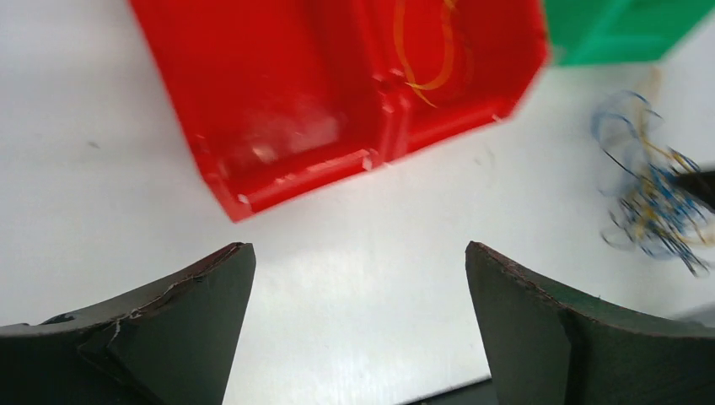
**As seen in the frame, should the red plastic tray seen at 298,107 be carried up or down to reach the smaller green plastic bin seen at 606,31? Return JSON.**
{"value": "up"}

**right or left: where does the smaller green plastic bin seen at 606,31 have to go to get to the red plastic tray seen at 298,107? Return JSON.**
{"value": "left"}

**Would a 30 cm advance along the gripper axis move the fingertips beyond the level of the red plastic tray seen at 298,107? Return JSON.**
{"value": true}

